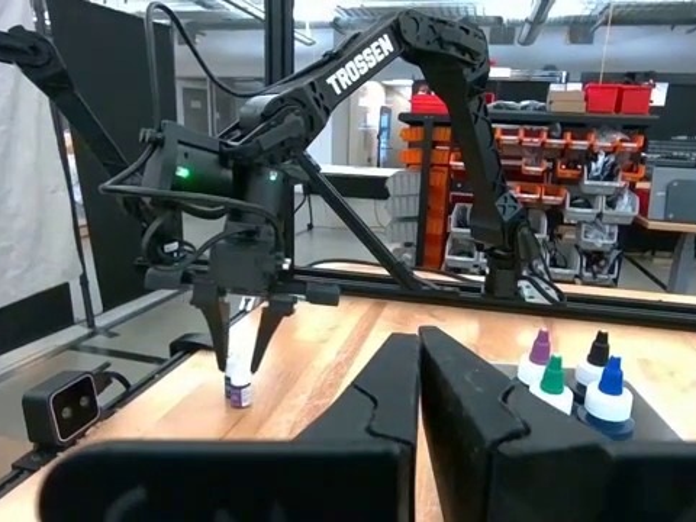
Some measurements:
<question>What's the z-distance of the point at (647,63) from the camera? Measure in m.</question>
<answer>~3.989 m</answer>
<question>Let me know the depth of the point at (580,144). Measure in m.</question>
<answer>~2.013 m</answer>
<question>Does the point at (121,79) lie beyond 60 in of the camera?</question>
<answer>yep</answer>
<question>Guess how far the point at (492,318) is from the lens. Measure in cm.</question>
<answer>~67.5 cm</answer>
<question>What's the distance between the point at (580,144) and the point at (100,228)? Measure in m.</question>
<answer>~2.452 m</answer>
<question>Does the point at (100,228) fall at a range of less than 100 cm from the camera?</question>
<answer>nope</answer>
